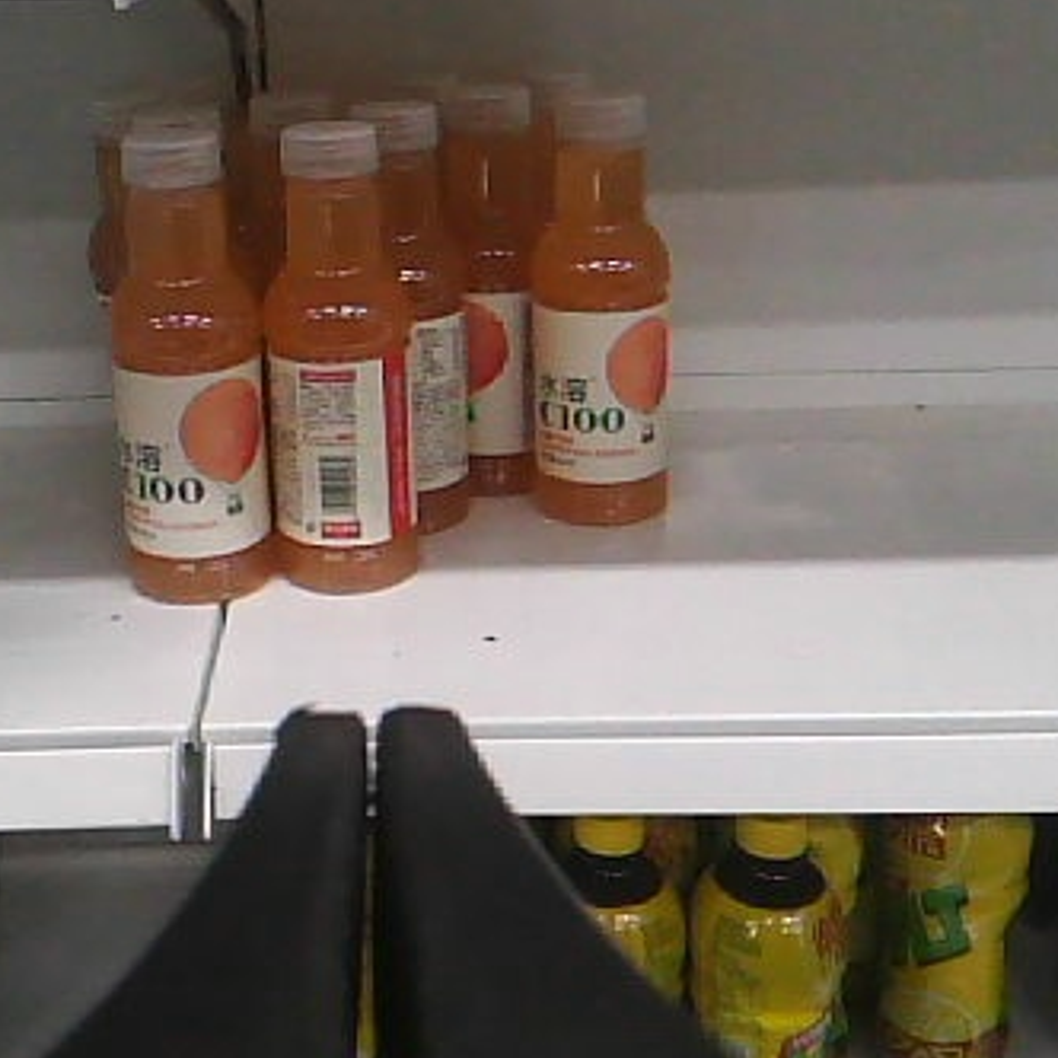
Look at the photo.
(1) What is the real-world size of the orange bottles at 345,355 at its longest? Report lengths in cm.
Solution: around 19.7 centimeters
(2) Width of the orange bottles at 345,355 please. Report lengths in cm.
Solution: around 5.9 centimeters
